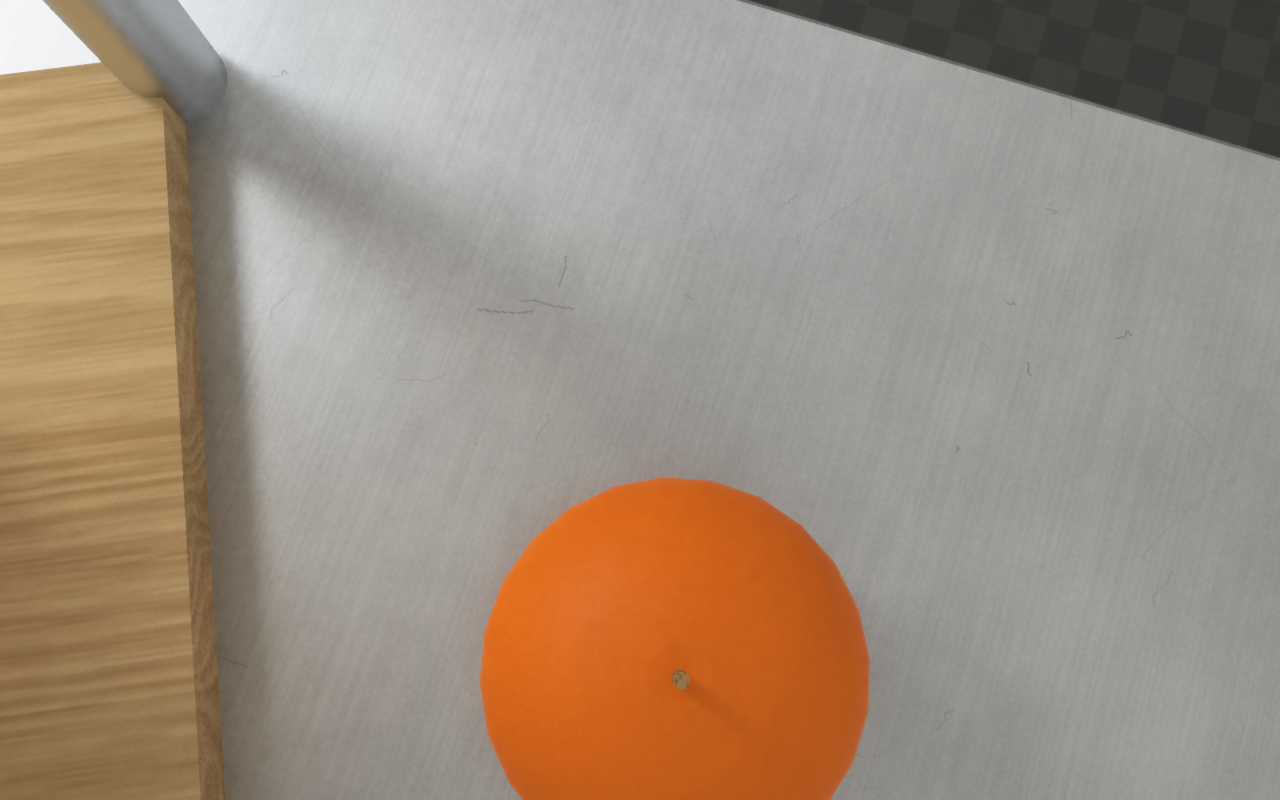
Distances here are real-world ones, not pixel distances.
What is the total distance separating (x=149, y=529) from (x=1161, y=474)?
21.3 centimetres

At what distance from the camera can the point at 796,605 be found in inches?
7.25

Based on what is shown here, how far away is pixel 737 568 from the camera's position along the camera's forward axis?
0.604 ft

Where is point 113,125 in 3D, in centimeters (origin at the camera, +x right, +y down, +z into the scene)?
(-11.5, -6.0, 25.0)

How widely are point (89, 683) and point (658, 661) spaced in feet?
0.406

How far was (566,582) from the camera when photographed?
0.611ft

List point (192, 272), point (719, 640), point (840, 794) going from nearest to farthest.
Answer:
1. point (719, 640)
2. point (840, 794)
3. point (192, 272)

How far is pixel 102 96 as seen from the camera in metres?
0.251

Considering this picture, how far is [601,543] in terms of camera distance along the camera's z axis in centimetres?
18.9

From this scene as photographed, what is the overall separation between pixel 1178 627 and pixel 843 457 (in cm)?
7.8

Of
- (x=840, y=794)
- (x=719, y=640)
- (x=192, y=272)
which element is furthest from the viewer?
(x=192, y=272)

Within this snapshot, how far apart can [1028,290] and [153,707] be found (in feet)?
0.669

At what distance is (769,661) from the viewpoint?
17.9 centimetres

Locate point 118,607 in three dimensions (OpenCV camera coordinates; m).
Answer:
(-0.105, 0.042, 0.230)

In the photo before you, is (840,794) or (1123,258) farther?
(1123,258)

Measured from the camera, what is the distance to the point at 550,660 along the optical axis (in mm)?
182

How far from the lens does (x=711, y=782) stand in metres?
0.176

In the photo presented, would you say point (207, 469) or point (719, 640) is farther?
point (207, 469)

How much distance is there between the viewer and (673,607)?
18.0 centimetres

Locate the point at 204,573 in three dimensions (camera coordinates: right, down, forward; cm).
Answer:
(-9.1, 3.6, 23.9)

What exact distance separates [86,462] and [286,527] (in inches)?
1.65

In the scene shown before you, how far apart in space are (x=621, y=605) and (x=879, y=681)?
0.272ft
